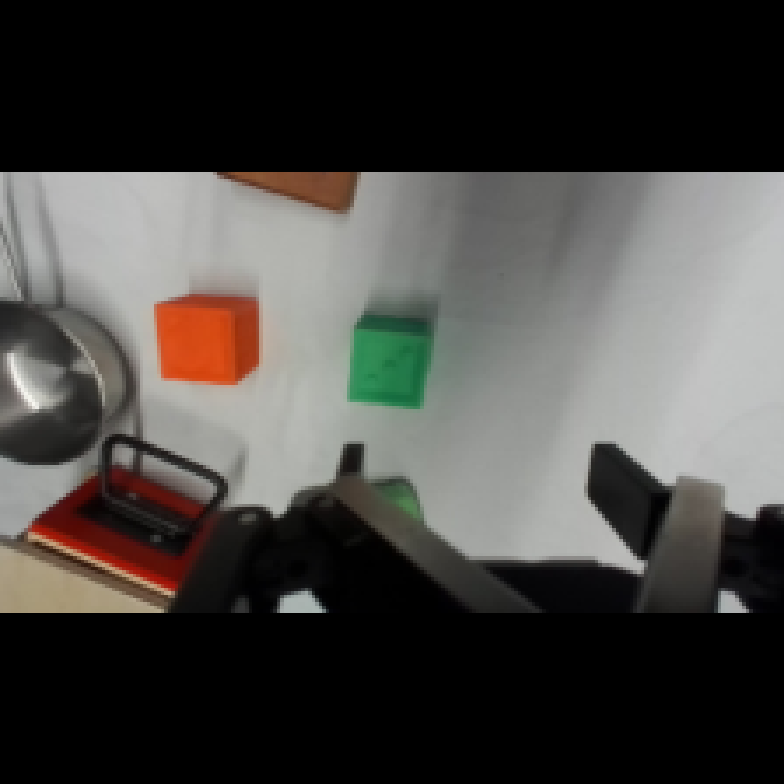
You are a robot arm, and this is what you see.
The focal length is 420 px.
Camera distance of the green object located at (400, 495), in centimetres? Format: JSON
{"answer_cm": 36.9}
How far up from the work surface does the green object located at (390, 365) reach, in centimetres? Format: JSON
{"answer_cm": 5.3}
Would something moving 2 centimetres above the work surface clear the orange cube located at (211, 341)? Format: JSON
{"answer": false}
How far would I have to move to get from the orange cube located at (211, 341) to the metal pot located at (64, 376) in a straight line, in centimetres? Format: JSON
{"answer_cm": 16.8}
